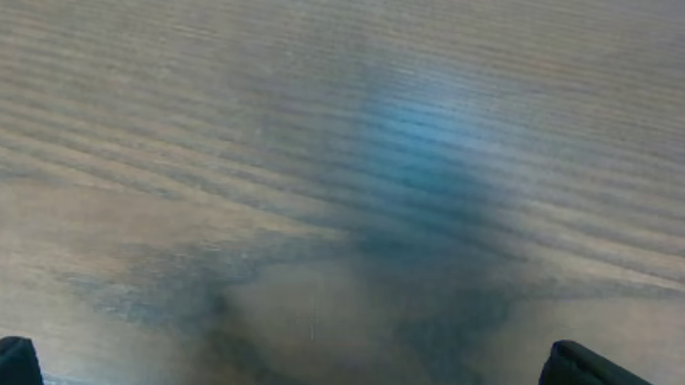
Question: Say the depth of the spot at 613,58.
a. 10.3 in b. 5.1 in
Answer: a. 10.3 in

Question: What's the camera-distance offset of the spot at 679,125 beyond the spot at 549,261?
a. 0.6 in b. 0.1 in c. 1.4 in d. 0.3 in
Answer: c. 1.4 in

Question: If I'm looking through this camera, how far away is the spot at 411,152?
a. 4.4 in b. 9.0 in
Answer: b. 9.0 in

